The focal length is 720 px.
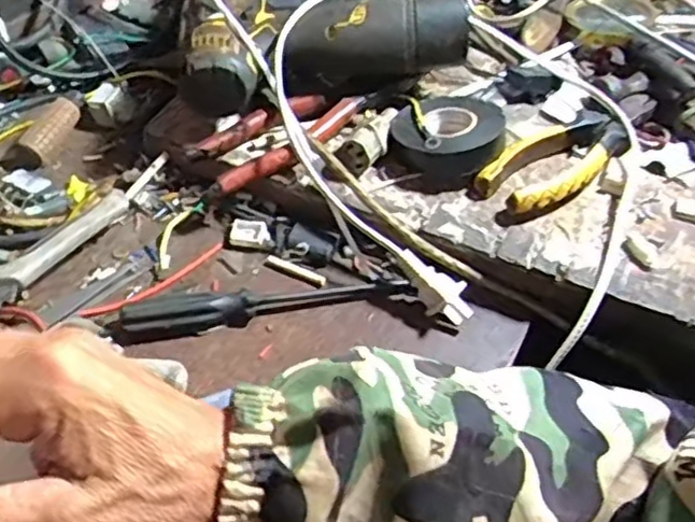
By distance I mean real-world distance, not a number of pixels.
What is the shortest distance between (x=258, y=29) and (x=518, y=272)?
0.788 feet

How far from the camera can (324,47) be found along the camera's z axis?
1.589ft

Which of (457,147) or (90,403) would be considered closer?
(90,403)

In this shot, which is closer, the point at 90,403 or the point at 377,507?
the point at 90,403

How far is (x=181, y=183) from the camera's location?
0.499 m

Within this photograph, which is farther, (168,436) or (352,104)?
(352,104)

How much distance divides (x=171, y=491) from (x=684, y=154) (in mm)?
427

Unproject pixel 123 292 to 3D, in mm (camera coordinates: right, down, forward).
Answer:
(-137, 19, 441)

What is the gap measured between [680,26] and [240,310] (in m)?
0.460

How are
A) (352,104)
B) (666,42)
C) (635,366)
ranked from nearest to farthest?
1. (635,366)
2. (352,104)
3. (666,42)

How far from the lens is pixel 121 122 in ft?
1.769

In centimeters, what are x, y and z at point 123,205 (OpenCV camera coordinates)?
(-14.2, -3.5, 45.6)

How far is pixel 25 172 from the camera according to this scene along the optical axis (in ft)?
1.627

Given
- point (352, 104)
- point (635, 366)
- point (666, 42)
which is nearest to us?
point (635, 366)

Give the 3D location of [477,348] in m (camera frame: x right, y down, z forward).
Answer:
(0.078, 0.052, 0.435)

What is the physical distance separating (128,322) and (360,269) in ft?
0.486

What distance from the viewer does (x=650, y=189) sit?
49.0 centimetres

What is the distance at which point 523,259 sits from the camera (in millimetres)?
440

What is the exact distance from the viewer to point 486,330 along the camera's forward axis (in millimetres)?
442

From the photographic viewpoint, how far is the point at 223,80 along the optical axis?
457 millimetres

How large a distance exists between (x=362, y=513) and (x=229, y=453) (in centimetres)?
5.8

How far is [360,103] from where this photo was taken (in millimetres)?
504

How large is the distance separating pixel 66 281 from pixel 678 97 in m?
0.443
